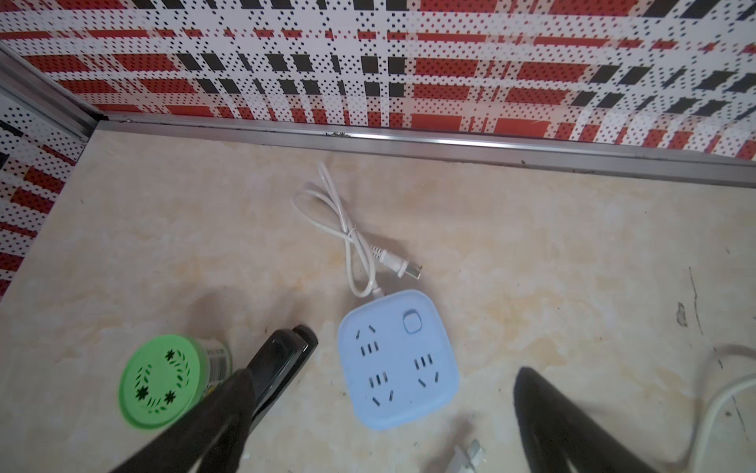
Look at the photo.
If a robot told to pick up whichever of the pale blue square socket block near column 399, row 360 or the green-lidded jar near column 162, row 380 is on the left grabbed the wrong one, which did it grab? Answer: the pale blue square socket block
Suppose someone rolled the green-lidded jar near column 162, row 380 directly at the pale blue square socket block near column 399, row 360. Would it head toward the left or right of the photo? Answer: right
